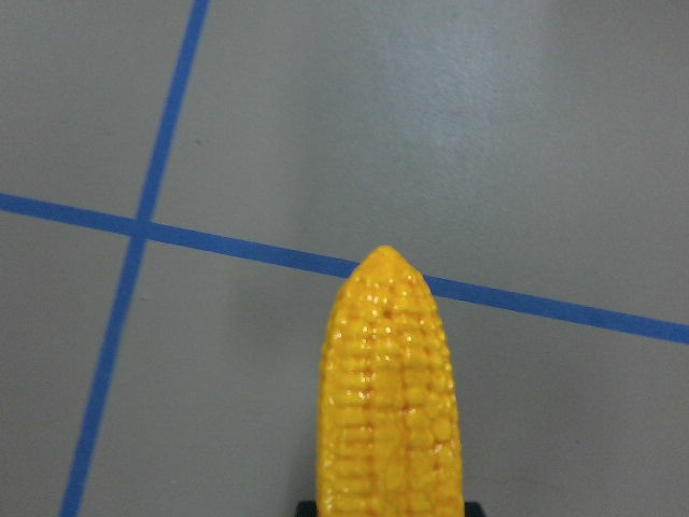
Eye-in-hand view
[request] Tell me the distance from the viewpoint to the spot at 276,59. [centimetres] Leave out the unit.
[reply] 30.0
[request] What is the direct line distance between the spot at 60,148 and the spot at 418,253? [centimetres] Leave out the unit.
[reply] 22.1
[request] The spot at 418,253 is less than 20 cm from camera, true?
[reply] Nope
[request] For this image, determine the depth of the spot at 62,381. [centimetres] Leave out the unit.
[reply] 27.3
[request] The spot at 62,32 is less than 70 cm from camera, true?
[reply] Yep
[request] distance from the spot at 62,381 to the spot at 276,59? [centimetres] Leave out the unit.
[reply] 22.1
[request] What's the depth of the spot at 60,148 in this frame? [centimetres] Leave out the unit.
[reply] 29.6
